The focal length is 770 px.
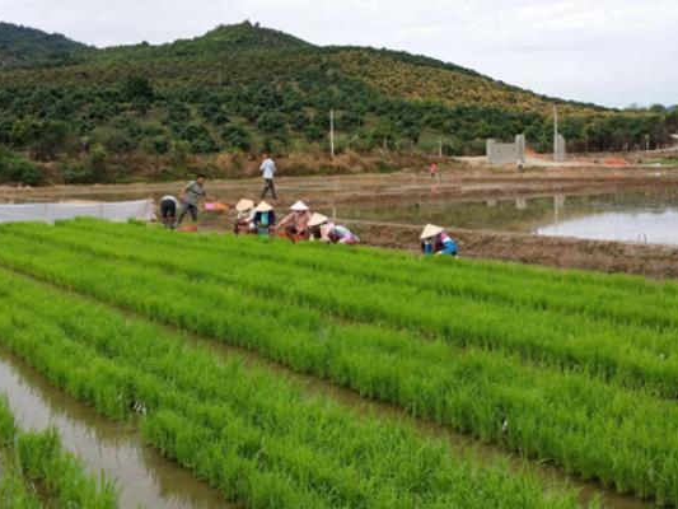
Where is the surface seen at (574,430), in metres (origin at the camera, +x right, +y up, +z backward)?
(1.12, -0.84, -3.65)

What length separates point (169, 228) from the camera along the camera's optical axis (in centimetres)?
1442

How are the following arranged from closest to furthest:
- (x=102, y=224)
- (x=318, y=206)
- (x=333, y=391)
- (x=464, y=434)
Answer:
(x=464, y=434)
(x=333, y=391)
(x=102, y=224)
(x=318, y=206)

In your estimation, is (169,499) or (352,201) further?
(352,201)

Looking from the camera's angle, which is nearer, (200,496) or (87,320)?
(200,496)

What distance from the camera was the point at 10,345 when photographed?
19.2 ft

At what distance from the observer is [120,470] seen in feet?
12.0

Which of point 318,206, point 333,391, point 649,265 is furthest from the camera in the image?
point 318,206

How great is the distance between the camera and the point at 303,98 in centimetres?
5483

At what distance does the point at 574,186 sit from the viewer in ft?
81.1

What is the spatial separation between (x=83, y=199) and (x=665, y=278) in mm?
19872

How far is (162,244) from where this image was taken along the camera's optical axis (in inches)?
444

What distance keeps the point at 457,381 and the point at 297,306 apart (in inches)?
106

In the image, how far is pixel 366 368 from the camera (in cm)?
467

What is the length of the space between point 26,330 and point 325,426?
329 cm

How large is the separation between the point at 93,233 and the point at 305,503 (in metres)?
10.8

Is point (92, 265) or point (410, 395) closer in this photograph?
point (410, 395)

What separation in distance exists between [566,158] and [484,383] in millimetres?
44922

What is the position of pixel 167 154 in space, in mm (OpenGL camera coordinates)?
(-7980, 4640, -35548)

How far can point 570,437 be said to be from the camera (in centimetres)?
347

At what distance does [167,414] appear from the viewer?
3893mm

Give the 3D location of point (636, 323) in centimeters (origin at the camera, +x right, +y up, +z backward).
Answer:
(222, -52, -573)

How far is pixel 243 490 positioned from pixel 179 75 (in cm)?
5913
